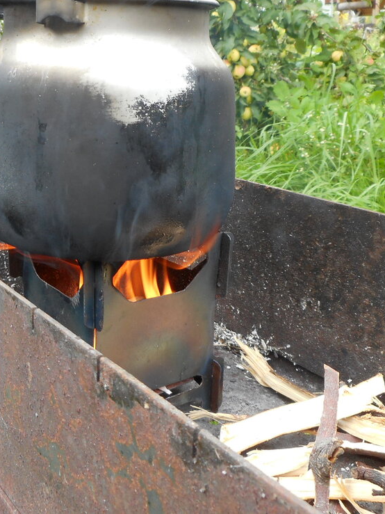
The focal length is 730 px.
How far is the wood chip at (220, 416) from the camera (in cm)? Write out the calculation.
Endpoints: (187, 412), (243, 419)
True size ≈ 4.9 cm
Size in the image = √((243 − 187)² + (419 − 412)²) = 56 px
Depth = focal length × true size ÷ size in the image = 730 × 4.9 ÷ 56 = 63.9 cm
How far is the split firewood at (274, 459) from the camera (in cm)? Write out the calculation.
Endpoints: (245, 458), (310, 453)
True size ≈ 4.7 cm
Size in the image = √((310 − 245)² + (458 − 453)²) = 65 px
Depth = focal length × true size ÷ size in the image = 730 × 4.7 ÷ 65 = 52.8 cm
